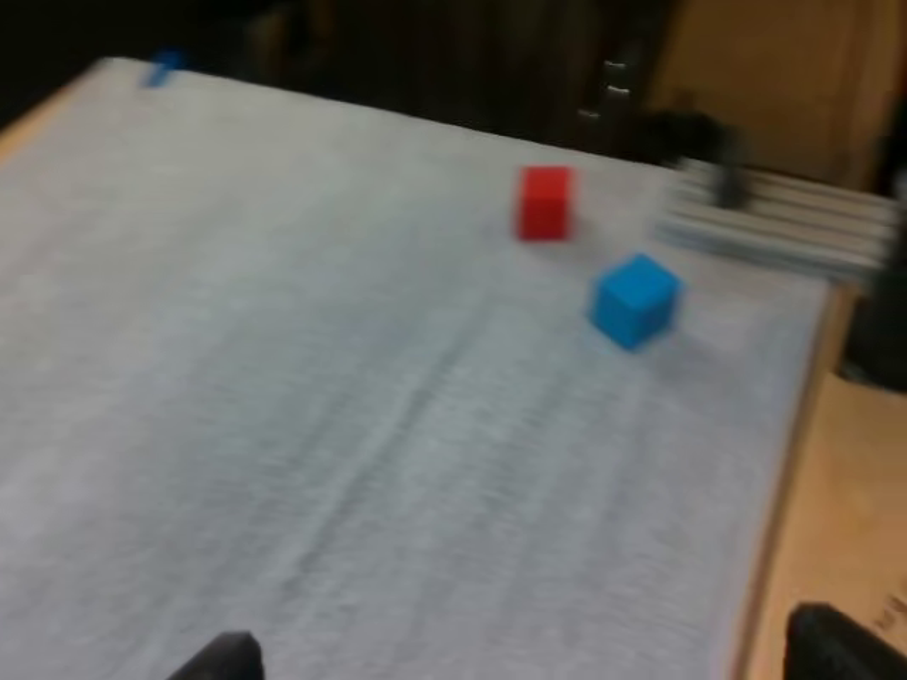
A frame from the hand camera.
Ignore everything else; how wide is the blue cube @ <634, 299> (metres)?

0.049

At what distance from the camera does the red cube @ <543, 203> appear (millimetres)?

534

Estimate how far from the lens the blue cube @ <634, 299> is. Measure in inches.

18.6

